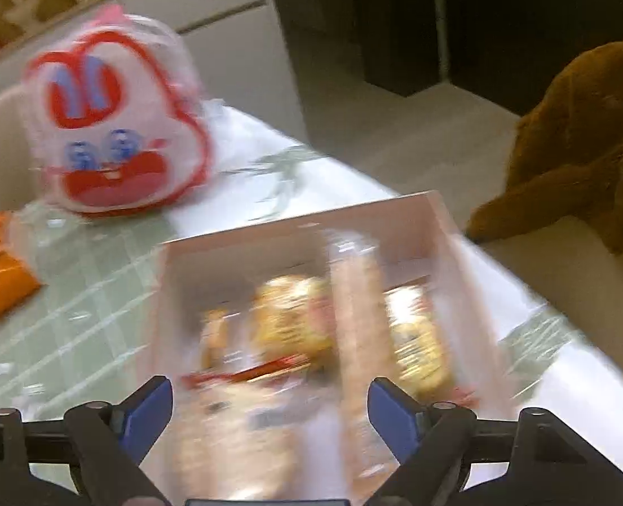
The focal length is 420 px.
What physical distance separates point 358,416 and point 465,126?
75.84 inches

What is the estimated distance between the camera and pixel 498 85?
1898 millimetres

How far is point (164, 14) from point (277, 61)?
0.405 meters

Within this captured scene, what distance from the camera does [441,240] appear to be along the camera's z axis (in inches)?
10.94

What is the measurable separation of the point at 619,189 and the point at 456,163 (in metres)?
1.324

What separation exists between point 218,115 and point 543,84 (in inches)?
71.14

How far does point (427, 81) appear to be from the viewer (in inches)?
85.08

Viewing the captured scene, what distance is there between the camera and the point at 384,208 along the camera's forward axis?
0.927 feet

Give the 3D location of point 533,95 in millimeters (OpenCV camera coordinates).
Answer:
(1081, -768, 1725)

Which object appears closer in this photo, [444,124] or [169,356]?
[169,356]

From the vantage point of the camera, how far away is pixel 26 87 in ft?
1.080

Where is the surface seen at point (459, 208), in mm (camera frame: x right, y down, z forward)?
(554, -172, 1505)

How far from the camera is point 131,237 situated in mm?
408

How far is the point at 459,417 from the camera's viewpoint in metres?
0.088

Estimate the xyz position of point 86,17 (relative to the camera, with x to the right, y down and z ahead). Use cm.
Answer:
(-59.5, -67.0, 90.8)

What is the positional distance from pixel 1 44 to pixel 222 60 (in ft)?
2.444

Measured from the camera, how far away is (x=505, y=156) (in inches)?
66.25

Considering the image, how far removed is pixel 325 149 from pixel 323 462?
1733 mm

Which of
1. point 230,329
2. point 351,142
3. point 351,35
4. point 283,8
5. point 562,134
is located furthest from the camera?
point 283,8

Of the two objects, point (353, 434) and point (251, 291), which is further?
point (251, 291)

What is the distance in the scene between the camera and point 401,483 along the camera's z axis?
61 mm

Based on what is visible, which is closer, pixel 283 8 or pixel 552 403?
pixel 552 403

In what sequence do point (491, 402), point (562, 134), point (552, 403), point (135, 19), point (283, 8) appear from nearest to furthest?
point (491, 402) → point (552, 403) → point (135, 19) → point (562, 134) → point (283, 8)
